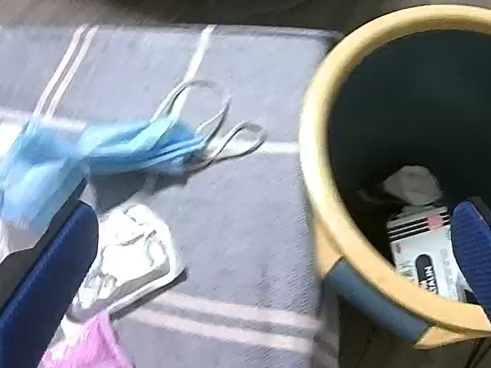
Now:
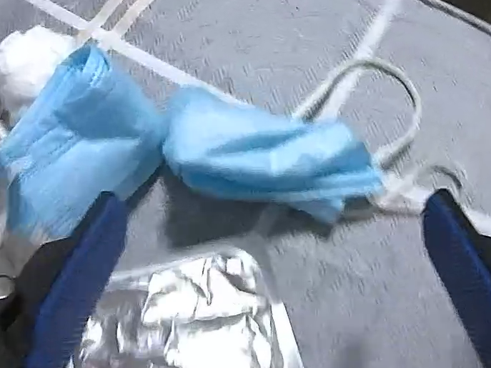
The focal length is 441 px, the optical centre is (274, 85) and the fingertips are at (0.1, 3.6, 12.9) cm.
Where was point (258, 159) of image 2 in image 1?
[123, 146]
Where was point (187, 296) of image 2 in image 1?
[110, 235]
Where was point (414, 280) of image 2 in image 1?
[244, 193]
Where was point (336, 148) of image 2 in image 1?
[165, 129]
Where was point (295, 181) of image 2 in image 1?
[147, 153]
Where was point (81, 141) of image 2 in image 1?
[33, 167]
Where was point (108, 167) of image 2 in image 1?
[50, 177]
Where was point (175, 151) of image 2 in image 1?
[79, 157]
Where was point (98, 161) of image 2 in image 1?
[44, 175]
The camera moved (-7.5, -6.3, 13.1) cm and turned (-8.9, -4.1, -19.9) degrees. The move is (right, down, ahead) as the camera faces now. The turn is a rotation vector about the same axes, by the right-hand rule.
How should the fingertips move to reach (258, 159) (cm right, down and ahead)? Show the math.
In image 1: (123, 146)
Lens distortion: small
With the camera's turn undone = (123, 146) rotated by (8.9, 4.1, 19.9) degrees = (157, 30)
Disparity in y = 30 - 159 = -129 px
Pixels from centre = 30 - 85 = -55 px
Depth = (focal length * move down - pixels from centre * move ahead) / disparity = (441 * (-6.3) - (-55) * 13.1) / (-129) = (-2778.3 - (-720.5)) / (-129) = -2057.8 / (-129) = 16.0 cm
Right of the camera = (x - centre x) * depth / focal length = (258 - 274) * 16.0 / 441 = -0.6 cm
Down from the camera = (y - centre y) * depth / focal length = (159 - 85) * 16.0 / 441 = 2.7 cm
From the fingertips = (right, down, depth) - fingertips = (-0.6, 2.7, 16.0) - (0.1, 3.6, 12.9) = (-0.7, -0.9, 3.1) cm
Between the fingers? no
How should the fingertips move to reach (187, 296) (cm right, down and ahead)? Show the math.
In image 1: (110, 235)
Lens distortion: noticeable, but triangulation still works here
With the camera's turn undone = (110, 235) rotated by (8.9, 4.1, 19.9) degrees = (121, 105)
Disparity in y = 105 - 296 = -191 px
Pixels from centre = 105 - 85 = 20 px
Depth = (focal length * move down - pixels from centre * move ahead) / disparity = (441 * (-6.3) - 20 * 13.1) / (-191) = (-2778.3 - 262) / (-191) = -3040.3 / (-191) = 15.9 cm
Right of the camera ≈ -3.5 cm
Down from the camera ≈ 8.4 cm
From the fingertips = (right, down, depth) - fingertips = (-3.5, 8.4, 15.9) - (0.1, 3.6, 12.9) = (-3.6, 4.8, 3.0) cm
Between the fingers? no
